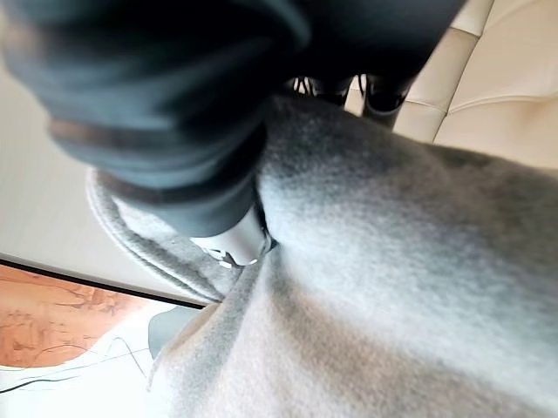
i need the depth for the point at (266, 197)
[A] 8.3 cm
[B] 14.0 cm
A
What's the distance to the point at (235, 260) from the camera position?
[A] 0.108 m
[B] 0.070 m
A
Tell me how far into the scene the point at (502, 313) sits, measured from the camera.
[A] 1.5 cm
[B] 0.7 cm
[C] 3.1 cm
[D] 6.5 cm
D
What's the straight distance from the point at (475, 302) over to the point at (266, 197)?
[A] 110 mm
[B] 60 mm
B
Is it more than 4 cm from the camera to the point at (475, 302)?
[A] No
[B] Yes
B
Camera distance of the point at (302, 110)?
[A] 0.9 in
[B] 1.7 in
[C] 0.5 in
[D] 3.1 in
D
